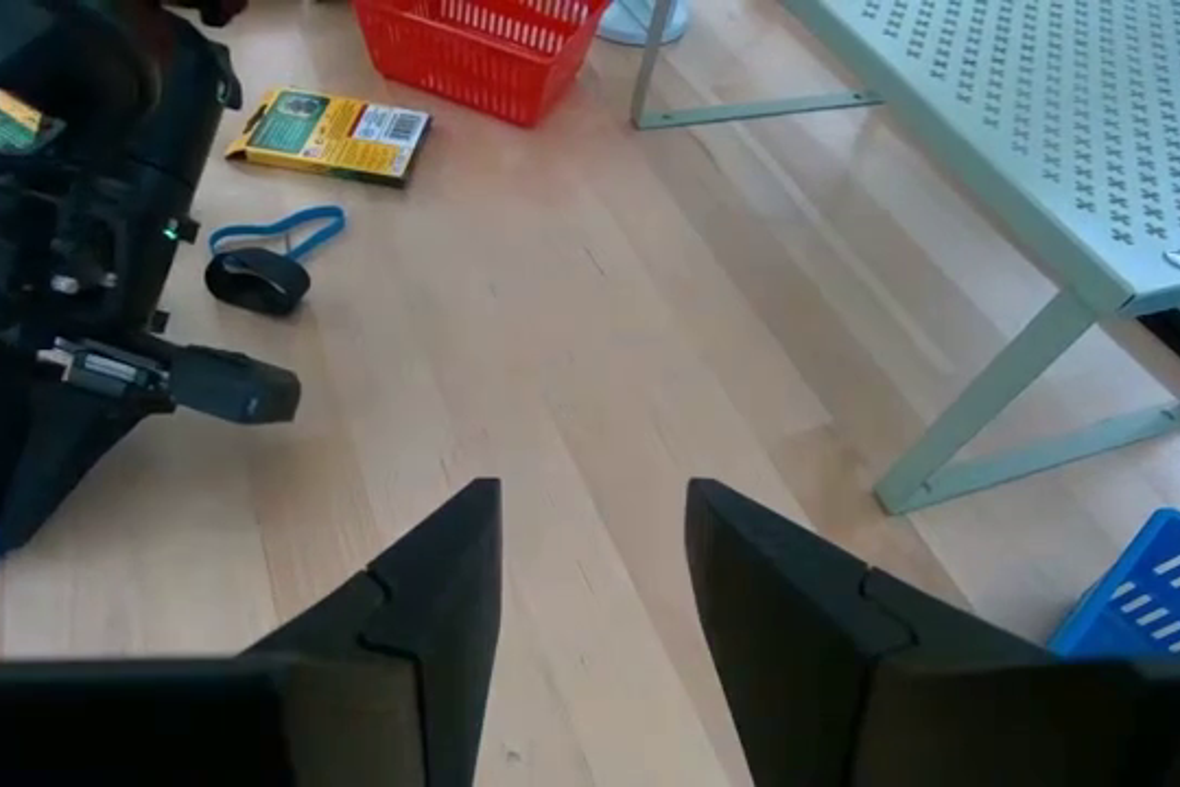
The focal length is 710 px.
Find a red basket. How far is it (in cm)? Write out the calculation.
Position in the image: (488, 53)
Endpoints: (374, 63), (580, 63)
Size in the image = 580 - 374 = 206 px
True size ≈ 14.2 cm
Distance = focal length * true size / size in the image = 710 * 14.2 / 206 = 48.9 cm
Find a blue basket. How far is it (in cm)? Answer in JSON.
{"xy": [1159, 611], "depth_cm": 30.0}
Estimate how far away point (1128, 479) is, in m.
0.365
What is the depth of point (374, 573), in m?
0.073
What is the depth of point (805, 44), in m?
0.599
